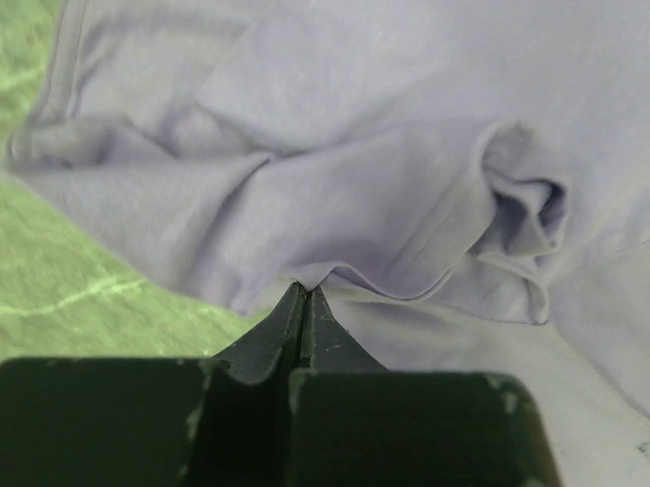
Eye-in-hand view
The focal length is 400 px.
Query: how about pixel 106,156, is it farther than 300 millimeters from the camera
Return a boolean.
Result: False
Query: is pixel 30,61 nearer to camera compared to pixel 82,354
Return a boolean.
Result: True
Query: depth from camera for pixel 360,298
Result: About 179 millimeters
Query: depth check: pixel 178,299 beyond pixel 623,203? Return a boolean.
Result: True
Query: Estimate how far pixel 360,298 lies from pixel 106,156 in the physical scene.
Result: About 128 millimeters
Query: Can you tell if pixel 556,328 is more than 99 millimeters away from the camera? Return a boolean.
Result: True
